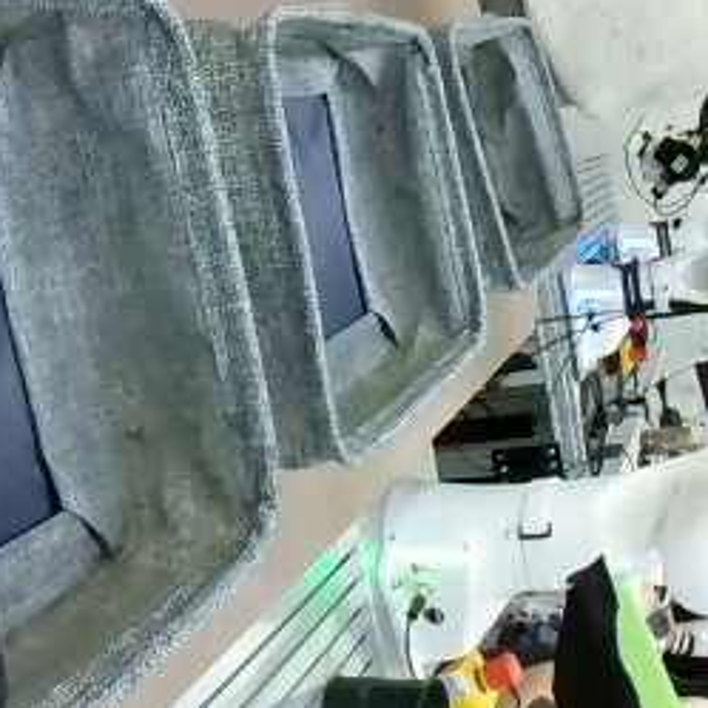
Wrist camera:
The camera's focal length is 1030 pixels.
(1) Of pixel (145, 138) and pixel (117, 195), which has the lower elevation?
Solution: It's pixel (117, 195).
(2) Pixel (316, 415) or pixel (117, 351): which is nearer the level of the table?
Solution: Pixel (117, 351) is lower.
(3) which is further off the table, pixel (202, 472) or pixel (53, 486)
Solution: It's pixel (202, 472).
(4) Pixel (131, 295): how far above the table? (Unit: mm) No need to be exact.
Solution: It's 34mm up.
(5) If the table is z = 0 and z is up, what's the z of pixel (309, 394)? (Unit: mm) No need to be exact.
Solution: It's 66mm up.
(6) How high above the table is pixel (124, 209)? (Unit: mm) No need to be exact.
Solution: Its height is 42mm.
